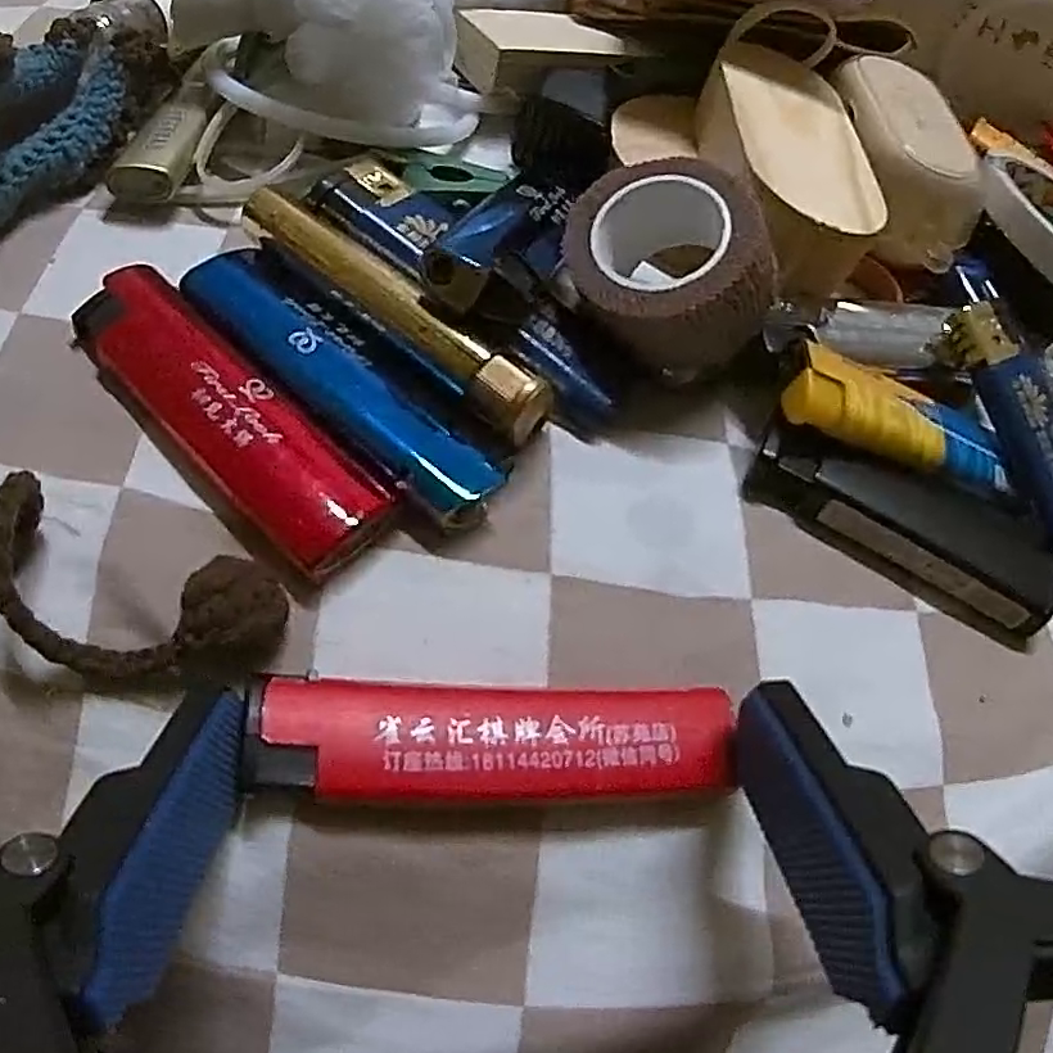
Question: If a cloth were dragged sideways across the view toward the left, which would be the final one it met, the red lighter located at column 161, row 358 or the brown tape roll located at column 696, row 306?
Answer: The red lighter.

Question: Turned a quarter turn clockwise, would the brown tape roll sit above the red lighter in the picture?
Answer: No.

